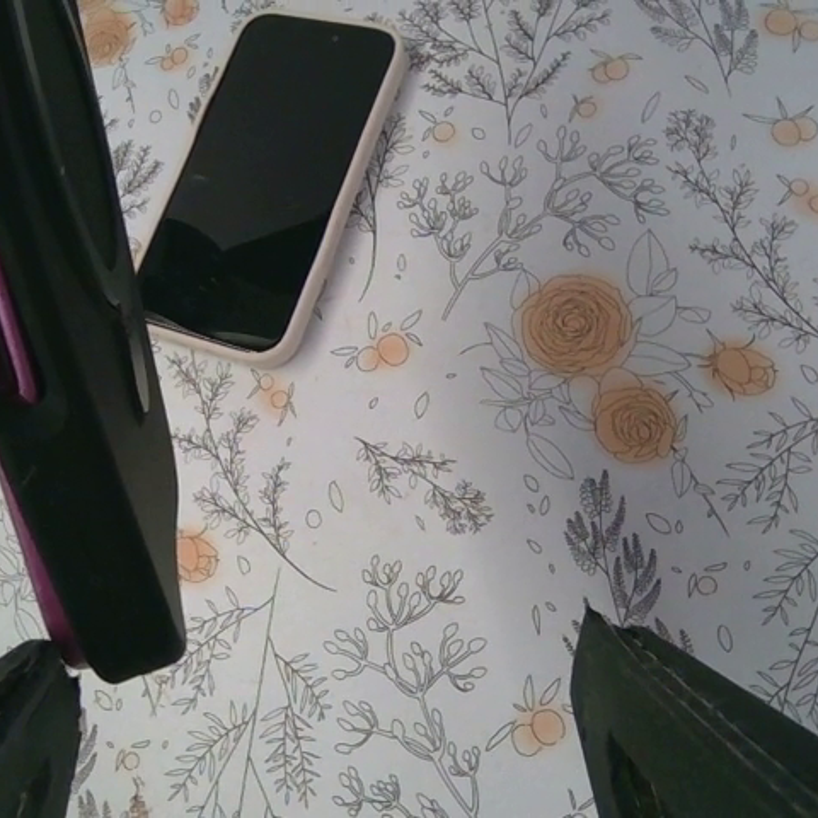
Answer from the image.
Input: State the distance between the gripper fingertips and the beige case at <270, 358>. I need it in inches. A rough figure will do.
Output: 7
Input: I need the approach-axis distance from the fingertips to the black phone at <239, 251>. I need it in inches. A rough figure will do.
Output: 8
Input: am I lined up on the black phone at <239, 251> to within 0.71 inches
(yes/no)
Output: no
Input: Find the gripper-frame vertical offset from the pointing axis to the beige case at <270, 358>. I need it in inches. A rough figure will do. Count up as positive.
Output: -1
